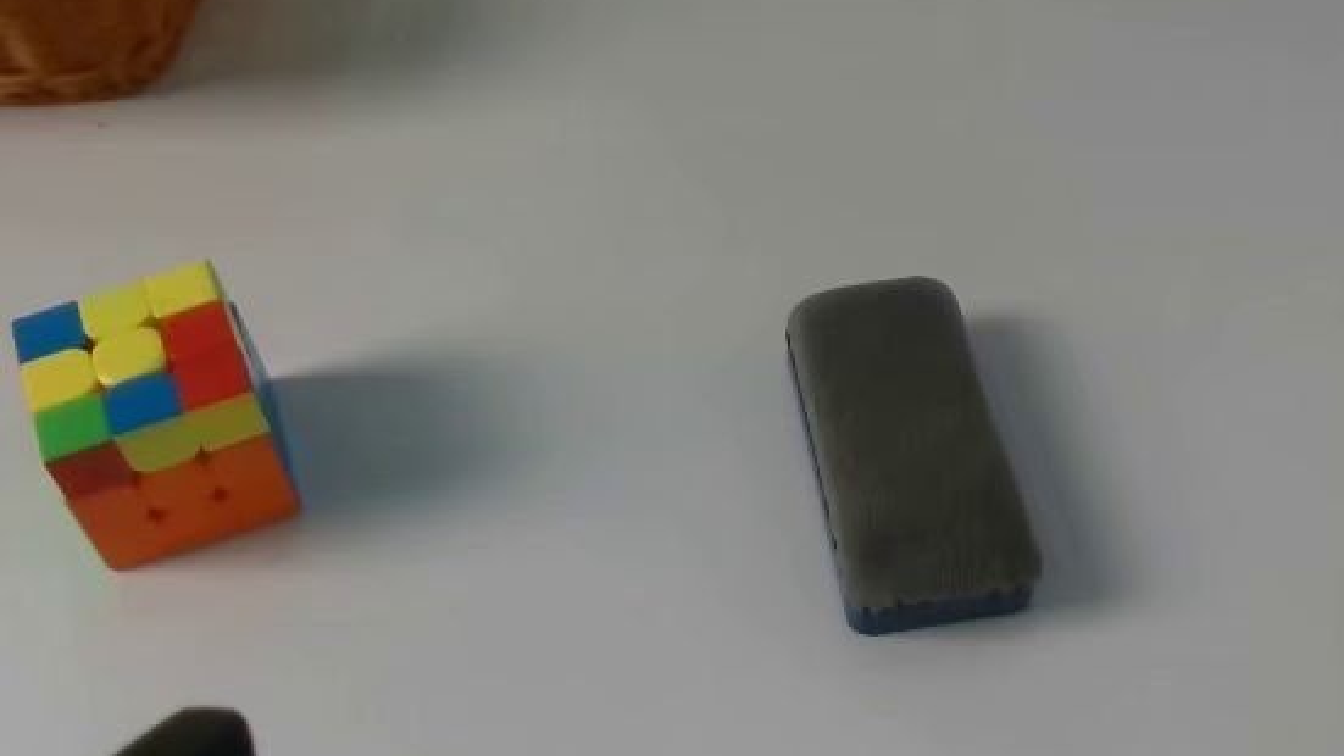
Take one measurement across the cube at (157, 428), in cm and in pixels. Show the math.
True size: about 7.6 cm
Endpoints: (113, 289), (195, 544)
Size in the image = sqrt((195 - 113)^2 + (544 - 289)^2) = 268 px
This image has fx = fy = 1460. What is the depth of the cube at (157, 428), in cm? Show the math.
Depth = focal length * true size / size in the image = 1460 * 7.6 / 268 = 41.4 cm
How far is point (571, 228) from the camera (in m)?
0.516
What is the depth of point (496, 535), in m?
0.437
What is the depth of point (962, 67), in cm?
57.0
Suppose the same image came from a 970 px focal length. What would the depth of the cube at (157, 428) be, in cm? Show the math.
Depth = focal length * true size / size in the image = 970 * 7.6 / 268 = 27.5 cm
